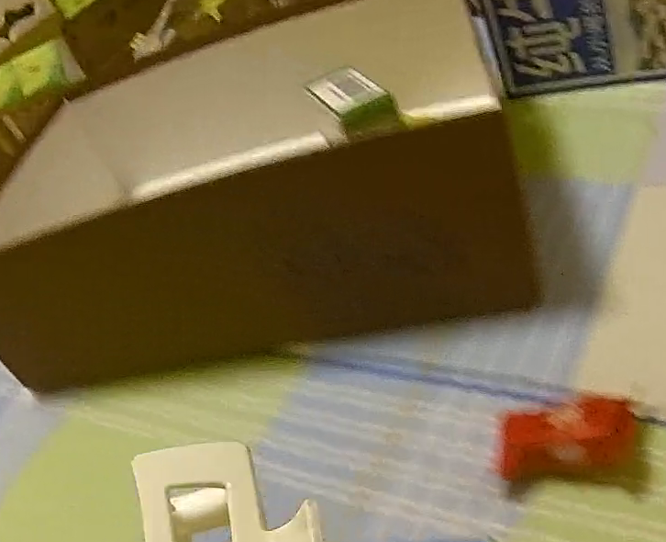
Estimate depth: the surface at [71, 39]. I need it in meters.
1.204 m
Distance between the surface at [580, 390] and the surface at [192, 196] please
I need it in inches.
8.0 in
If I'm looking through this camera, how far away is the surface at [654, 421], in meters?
0.279 m
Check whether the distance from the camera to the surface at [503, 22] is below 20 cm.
No
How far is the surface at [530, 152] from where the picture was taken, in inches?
18.3 in
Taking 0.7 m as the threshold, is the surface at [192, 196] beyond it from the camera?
No
